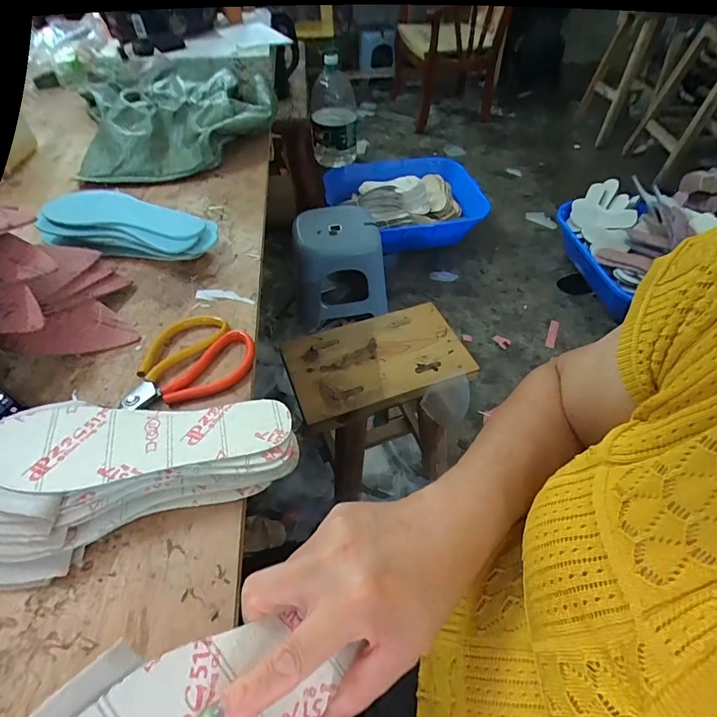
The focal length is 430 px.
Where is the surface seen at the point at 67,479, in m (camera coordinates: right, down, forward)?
(-0.205, 0.086, 0.304)

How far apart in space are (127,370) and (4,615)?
0.708ft

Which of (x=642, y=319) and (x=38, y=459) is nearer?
(x=642, y=319)

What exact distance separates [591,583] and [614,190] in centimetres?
181.1

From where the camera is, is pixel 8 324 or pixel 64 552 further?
pixel 8 324

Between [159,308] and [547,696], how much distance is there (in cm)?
48.3

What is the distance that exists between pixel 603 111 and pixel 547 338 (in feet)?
5.33

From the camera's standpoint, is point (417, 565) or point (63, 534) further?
point (63, 534)

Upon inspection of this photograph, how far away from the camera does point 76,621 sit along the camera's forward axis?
291 millimetres

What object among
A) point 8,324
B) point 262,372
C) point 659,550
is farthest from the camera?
point 262,372

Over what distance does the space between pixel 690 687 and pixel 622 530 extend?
0.180 feet

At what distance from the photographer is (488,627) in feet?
0.88

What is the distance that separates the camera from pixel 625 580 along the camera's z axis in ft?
0.59

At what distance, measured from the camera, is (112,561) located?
31.6cm

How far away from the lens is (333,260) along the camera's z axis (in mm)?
1312

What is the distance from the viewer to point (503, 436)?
33.5 centimetres

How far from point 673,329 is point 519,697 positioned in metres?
0.21

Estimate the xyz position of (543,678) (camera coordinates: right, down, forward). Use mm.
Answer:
(93, 160, 216)

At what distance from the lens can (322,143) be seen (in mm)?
2084

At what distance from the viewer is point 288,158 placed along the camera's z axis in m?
1.53

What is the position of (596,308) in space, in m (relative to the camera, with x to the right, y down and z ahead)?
(0.817, -0.170, 1.479)

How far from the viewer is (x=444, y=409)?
2.573ft

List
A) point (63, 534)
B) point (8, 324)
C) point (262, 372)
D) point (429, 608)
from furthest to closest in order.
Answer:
point (262, 372) > point (8, 324) > point (63, 534) > point (429, 608)
